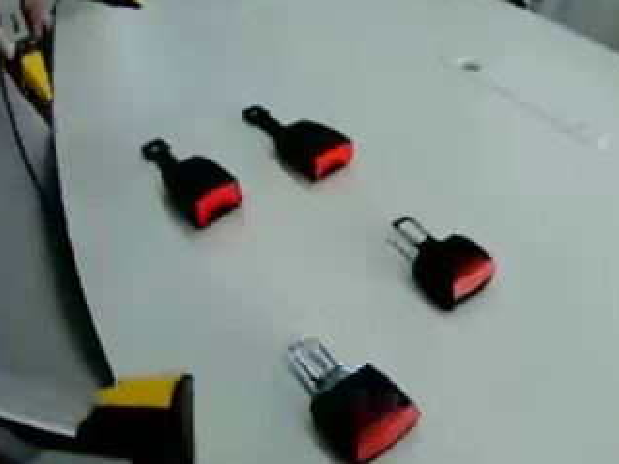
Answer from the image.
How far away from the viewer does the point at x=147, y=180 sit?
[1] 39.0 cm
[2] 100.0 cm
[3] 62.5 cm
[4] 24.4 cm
1

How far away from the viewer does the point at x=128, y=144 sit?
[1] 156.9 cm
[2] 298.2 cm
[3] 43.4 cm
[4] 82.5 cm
3

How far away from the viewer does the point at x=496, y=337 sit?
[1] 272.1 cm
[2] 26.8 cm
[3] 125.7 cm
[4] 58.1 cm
2

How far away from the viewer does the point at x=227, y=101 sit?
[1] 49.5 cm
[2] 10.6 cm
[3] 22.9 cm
1

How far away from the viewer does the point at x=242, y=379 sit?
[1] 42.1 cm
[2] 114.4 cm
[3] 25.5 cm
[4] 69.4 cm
3

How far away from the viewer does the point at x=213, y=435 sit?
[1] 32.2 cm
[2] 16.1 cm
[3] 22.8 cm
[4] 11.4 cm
3

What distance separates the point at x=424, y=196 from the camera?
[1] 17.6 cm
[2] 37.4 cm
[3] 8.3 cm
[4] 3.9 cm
2

